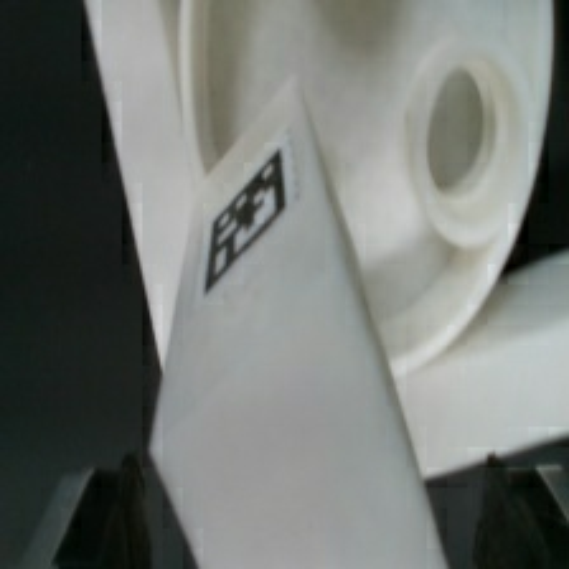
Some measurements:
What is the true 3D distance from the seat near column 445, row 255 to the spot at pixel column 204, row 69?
8.3 cm
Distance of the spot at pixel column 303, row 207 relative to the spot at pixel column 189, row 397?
2.6 cm
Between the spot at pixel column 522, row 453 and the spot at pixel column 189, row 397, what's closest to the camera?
the spot at pixel column 189, row 397
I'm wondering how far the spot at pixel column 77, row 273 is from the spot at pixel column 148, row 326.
2.9 cm
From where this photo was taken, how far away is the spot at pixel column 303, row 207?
7.0 cm
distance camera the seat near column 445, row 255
12.9 cm
